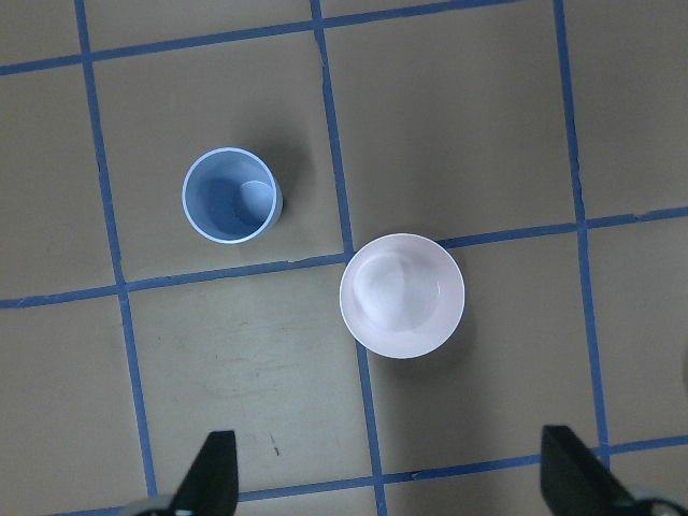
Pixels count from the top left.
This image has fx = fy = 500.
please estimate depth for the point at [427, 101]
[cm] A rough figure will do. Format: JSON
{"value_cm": 51}

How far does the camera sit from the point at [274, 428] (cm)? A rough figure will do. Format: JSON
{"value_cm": 52}

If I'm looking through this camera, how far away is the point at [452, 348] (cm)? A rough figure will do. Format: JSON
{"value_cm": 52}

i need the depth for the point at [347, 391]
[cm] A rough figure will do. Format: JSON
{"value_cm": 52}

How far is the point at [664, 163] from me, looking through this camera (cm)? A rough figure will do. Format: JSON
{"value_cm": 51}

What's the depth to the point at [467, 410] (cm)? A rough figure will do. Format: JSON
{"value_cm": 52}

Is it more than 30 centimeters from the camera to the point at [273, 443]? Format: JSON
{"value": true}

